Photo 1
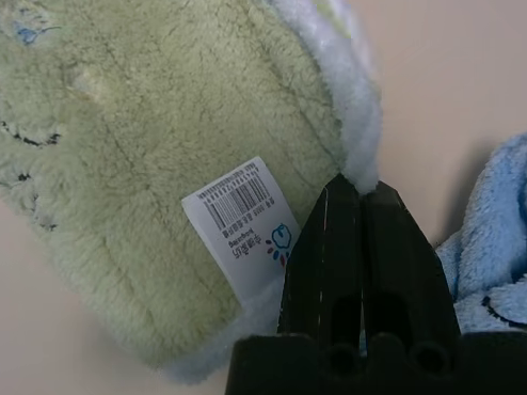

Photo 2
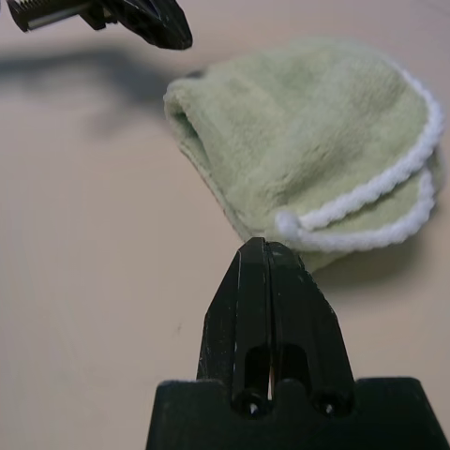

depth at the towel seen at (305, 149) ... 187 mm
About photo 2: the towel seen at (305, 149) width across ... 130 mm
